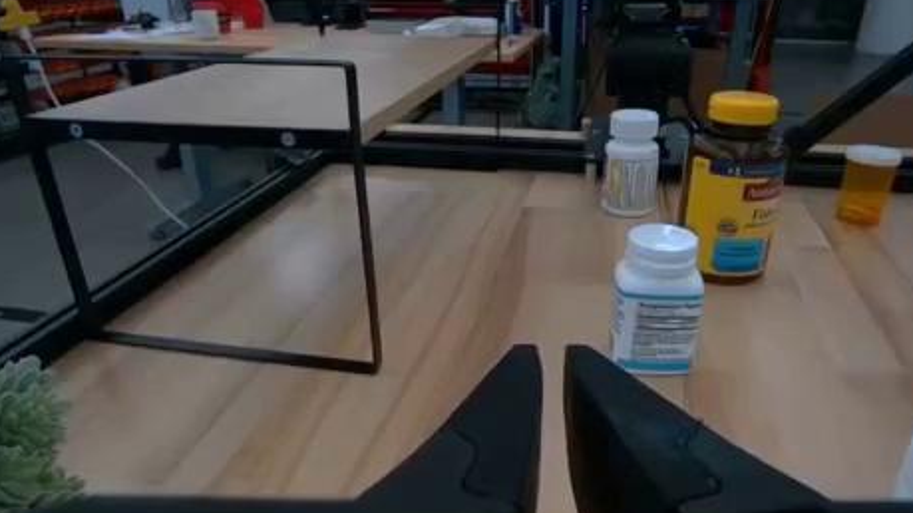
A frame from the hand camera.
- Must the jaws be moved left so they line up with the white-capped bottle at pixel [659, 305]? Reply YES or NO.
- NO.
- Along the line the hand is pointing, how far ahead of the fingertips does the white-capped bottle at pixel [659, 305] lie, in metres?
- 0.239 m more.
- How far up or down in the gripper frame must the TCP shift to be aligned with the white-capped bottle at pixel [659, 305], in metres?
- Go 0.088 m down.
